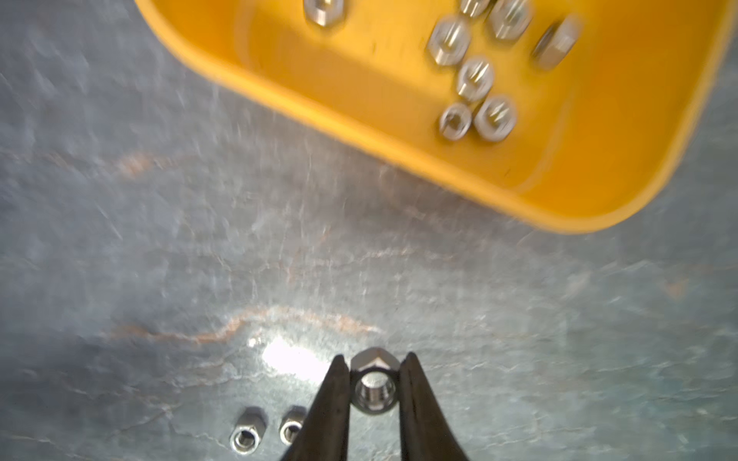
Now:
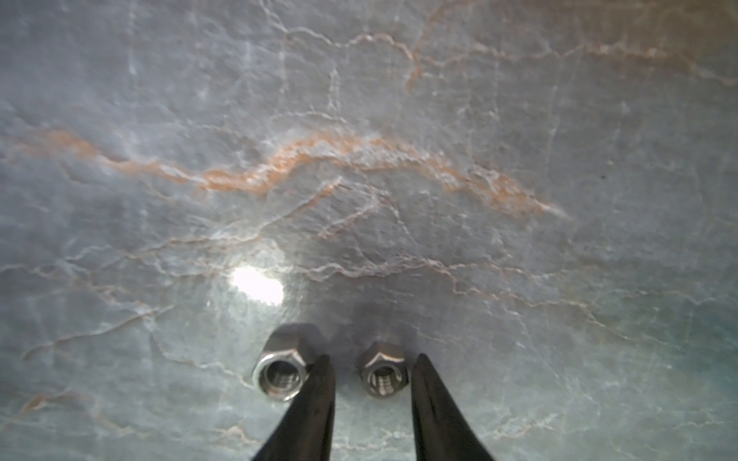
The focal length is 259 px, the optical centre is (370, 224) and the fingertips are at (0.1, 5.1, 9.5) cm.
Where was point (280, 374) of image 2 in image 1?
[245, 438]
